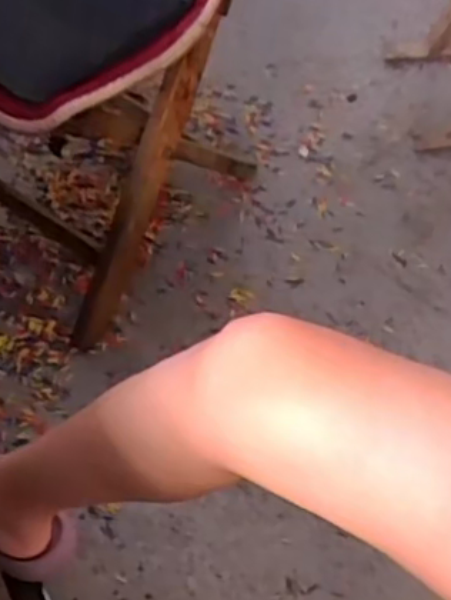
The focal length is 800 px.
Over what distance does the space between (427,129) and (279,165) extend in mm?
248

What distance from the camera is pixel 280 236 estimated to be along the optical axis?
1.225 metres

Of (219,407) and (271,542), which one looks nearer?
(219,407)

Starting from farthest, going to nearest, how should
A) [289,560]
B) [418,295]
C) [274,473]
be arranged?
[418,295]
[289,560]
[274,473]

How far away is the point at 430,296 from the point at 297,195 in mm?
271

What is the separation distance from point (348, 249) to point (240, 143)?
0.879 ft

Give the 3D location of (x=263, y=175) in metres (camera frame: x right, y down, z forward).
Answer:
(0.063, -0.191, 1.293)

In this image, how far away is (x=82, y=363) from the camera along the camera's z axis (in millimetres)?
1119

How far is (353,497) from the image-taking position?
489mm

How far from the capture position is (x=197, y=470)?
570 mm

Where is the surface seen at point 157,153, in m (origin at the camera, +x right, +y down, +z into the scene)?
(-0.082, -0.180, 1.063)

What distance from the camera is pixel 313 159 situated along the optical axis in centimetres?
131.4

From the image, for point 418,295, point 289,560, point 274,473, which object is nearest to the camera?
point 274,473

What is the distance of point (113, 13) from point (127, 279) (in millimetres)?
341

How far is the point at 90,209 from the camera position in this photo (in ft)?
4.233

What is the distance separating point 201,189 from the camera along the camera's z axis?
129.8 centimetres

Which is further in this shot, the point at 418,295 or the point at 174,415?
the point at 418,295

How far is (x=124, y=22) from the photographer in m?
1.011

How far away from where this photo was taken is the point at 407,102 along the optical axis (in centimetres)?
136.4

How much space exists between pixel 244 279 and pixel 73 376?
0.283 m

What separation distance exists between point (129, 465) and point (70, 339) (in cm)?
55.8

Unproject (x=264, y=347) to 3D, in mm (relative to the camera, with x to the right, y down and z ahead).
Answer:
(25, 31, 508)

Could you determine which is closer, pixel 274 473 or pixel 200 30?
pixel 274 473
